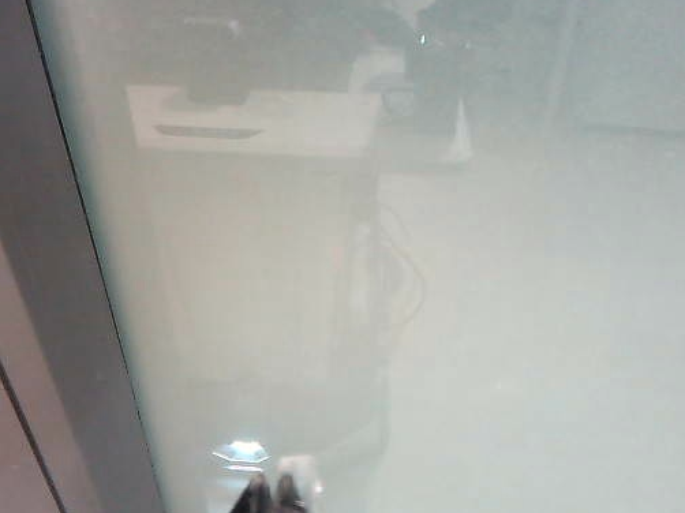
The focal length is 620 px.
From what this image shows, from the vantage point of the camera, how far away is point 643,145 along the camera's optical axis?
0.260m

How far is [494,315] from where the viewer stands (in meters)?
0.323

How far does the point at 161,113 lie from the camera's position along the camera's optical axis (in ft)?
0.939

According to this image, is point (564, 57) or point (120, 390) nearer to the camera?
point (564, 57)

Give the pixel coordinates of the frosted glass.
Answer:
(546,369)

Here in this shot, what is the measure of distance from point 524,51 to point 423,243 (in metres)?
0.101

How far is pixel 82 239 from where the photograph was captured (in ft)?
1.064

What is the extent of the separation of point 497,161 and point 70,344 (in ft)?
0.764

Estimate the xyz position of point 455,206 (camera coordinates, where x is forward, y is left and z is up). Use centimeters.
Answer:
(29.0, -5.3, 2.3)

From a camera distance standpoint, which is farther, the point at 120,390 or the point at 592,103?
the point at 120,390

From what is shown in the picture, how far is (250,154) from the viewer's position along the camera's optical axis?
291 millimetres

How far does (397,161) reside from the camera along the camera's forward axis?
11.07 inches

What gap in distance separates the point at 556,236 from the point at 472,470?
18.0cm

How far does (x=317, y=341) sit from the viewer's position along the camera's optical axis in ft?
1.166

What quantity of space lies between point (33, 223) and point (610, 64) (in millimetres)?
254

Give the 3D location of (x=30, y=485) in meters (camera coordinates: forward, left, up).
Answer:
(0.358, 0.179, -0.131)

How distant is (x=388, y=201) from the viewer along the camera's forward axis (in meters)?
0.294
